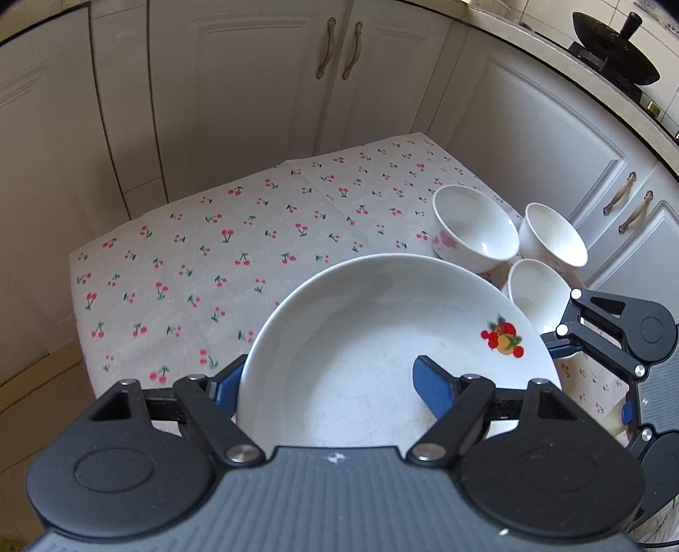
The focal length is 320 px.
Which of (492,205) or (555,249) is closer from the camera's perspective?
(492,205)

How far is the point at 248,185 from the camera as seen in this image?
0.346 m

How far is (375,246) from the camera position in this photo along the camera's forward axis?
0.331 m

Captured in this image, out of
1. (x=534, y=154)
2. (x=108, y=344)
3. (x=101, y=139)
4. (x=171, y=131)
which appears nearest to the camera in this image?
(x=108, y=344)

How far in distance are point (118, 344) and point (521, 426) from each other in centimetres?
27.6

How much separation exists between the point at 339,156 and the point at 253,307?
259 millimetres

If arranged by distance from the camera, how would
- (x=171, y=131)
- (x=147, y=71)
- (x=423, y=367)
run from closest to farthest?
1. (x=423, y=367)
2. (x=147, y=71)
3. (x=171, y=131)

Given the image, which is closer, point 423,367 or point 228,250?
point 423,367

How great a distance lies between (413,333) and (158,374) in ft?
0.632

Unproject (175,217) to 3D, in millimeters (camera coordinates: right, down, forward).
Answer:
(-171, -73, 299)

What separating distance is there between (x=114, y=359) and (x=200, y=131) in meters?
0.454

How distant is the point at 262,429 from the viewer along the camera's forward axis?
0.124m

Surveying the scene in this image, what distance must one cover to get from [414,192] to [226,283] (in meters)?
0.269

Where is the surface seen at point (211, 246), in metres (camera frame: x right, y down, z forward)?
(-0.122, -0.040, 0.291)

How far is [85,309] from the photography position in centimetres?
22.5

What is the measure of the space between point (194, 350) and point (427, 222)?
0.965 ft

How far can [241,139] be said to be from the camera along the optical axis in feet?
1.894

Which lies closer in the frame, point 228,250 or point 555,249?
point 228,250

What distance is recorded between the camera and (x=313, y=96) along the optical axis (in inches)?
23.68

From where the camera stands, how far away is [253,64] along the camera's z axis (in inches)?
17.84

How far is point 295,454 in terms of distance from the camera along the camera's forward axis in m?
0.061

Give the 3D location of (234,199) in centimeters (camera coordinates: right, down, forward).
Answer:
(-11.3, -9.6, 33.0)

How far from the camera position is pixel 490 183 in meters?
0.806
